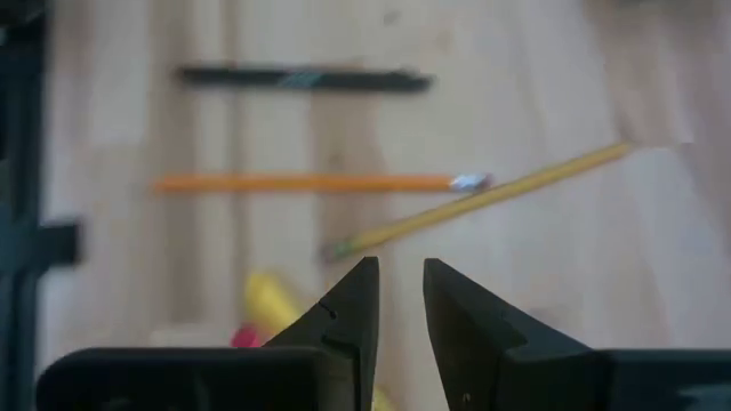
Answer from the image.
Depth reading at the surface at (467, 215)? Measure in centimeters. Roughly is fine.
=> 20 cm
how far away is the yellow pencil at (478, 200) from the camera in this shot
Measure in centimeters. Roughly is fine.
=> 20 cm
Let me know whether the surface at (561, 193) is farther from the camera than 50 cm. (yes/no)
=> no
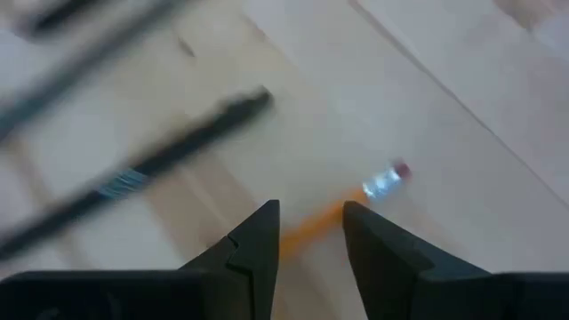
Depth reading at the thin orange pencil at (322, 221)? Measure in centimeters. Roughly is fine.
=> 12 cm
how far away is the surface at (532, 231) from the camera in this shot
Measure in centimeters. Roughly is fine.
=> 11 cm
Let me know whether the surface at (44, 228) is farther from the camera than 5.6 cm. (yes/no)
=> yes
